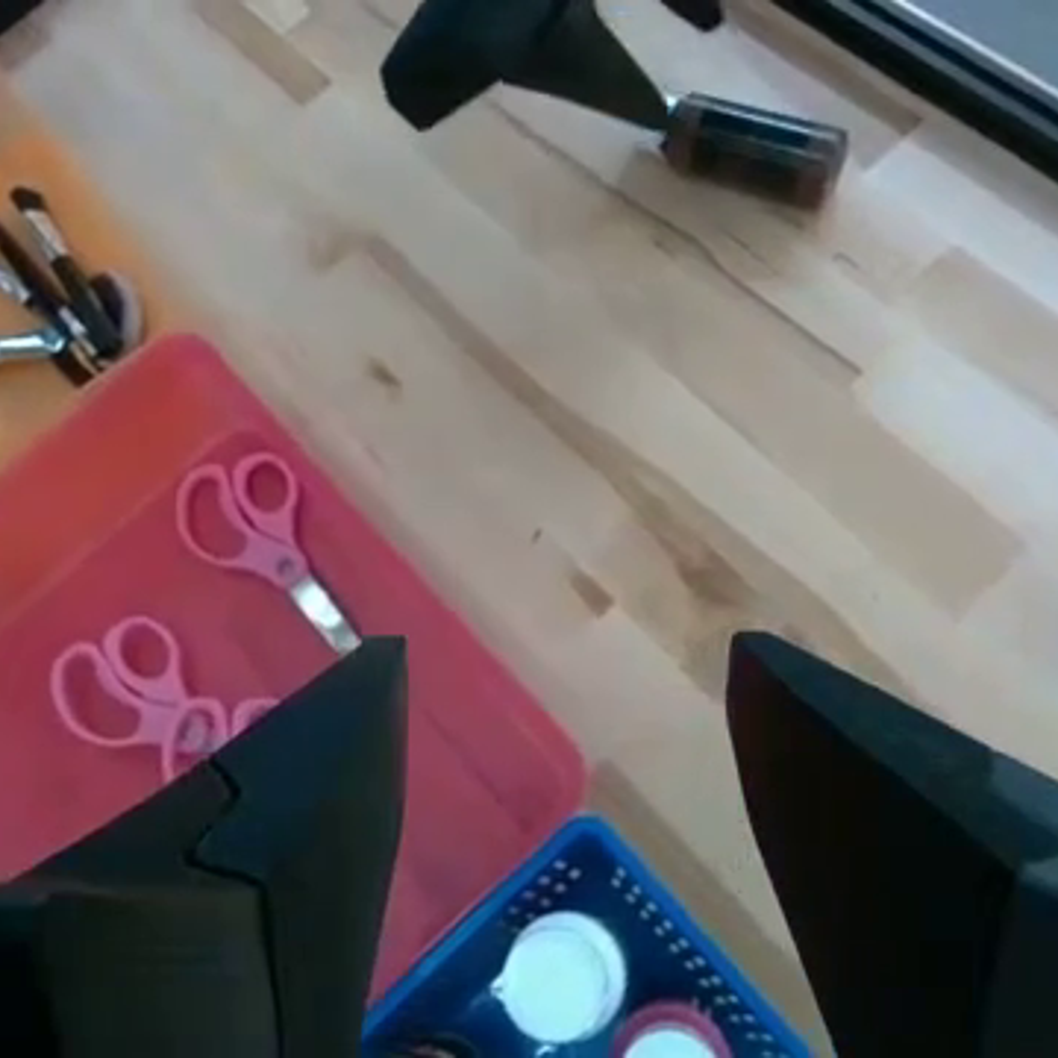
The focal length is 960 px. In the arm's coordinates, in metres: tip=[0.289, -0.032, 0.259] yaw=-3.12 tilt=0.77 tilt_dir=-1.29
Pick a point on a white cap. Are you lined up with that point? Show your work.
White cap: pixel (556, 985)
Where the gripper would land, going straight down: (700, 836)
Error right in the image: about -0.034 m
Error up in the image: about -0.043 m
Image right, in the arm's axes = (cos(yaw), sin(yaw)) = (cos(-3.12), sin(-3.12)) = (-1.000, -0.022)
Image up, in the arm's axes = (-sin(yaw), cos(yaw)) = (0.022, -1.000)
Move = error right * image right + error up * image up = -0.034 * (-1.000, -0.022) + (-0.043) * (0.022, -1.000) = (0.033, 0.044) m
New position = tip + move = (0.289, -0.032) + (0.033, 0.044) = (0.322, 0.012) m
Distance to move = sqrt(0.033^2 + 0.044^2) = 0.055 m
Lined up (within 0.02 m)? 0.055 >= 0.02, so no
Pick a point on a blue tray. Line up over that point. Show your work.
Blue tray: pixel (583, 877)
Where the gripper would land, going straight down: (700, 836)
Error right in the image: about -0.034 m
Error up in the image: about -0.016 m
Image right, in the arm's axes = (cos(yaw), sin(yaw)) = (cos(-3.12), sin(-3.12)) = (-1.000, -0.022)
Image up, in the arm's axes = (-sin(yaw), cos(yaw)) = (0.022, -1.000)
Move = error right * image right + error up * image up = -0.034 * (-1.000, -0.022) + (-0.016) * (0.022, -1.000) = (0.034, 0.017) m
New position = tip + move = (0.289, -0.032) + (0.034, 0.017) = (0.323, -0.015) m
Distance to move = sqrt(0.034^2 + 0.017^2) = 0.038 m
Lined up before moving (within 0.02 m)? 0.038 >= 0.02, so no
